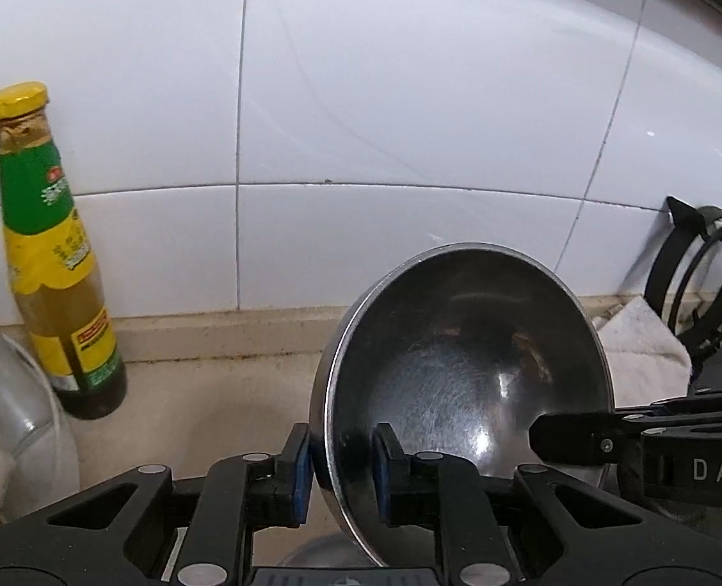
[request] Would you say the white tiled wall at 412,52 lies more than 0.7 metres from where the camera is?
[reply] No.
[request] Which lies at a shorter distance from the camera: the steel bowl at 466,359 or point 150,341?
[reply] The closer one is the steel bowl at 466,359.
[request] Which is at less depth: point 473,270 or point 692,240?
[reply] That's point 473,270.
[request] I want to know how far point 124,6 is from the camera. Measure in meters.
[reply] The depth is 0.250 metres.
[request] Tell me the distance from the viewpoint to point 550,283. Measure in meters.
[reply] Its depth is about 0.174 metres.
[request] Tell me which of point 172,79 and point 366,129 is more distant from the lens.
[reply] Point 366,129.
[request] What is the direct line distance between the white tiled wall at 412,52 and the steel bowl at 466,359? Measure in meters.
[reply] ~0.246 metres
